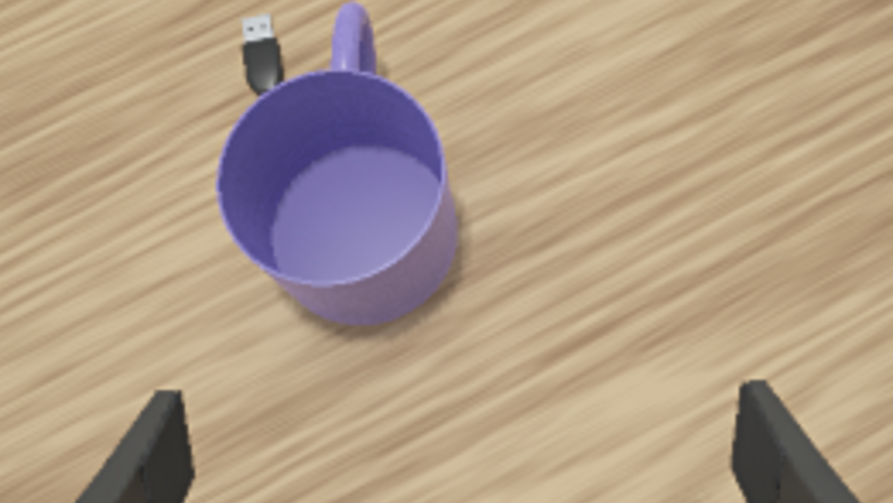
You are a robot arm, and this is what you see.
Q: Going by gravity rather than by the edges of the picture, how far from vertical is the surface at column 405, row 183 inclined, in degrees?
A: 89
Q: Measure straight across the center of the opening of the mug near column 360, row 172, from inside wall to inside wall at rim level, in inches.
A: 2.8
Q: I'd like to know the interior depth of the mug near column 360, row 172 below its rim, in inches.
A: 2.4
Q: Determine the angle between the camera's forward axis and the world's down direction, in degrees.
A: 16
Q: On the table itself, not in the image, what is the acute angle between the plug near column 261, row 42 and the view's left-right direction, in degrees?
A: 79
